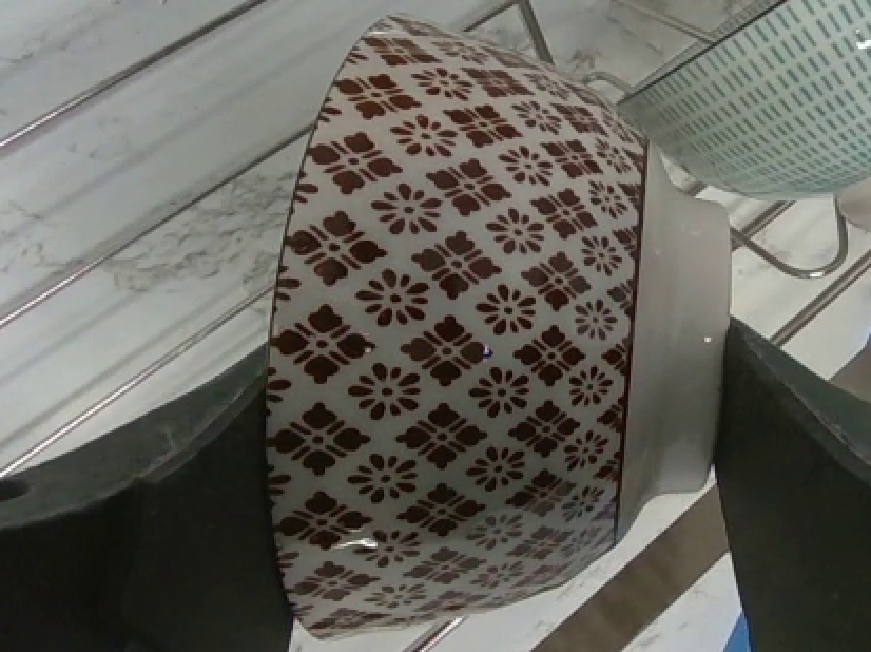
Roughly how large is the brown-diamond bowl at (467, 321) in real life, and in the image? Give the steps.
True span ~ 8.6 cm
Edge pixels: (466, 612), (528, 60)
Span in pixels = sqrt((528 - 466)**2 + (612 - 60)**2) = 555 px
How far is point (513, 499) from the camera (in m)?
0.111
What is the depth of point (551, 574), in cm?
12.4
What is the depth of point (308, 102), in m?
0.213
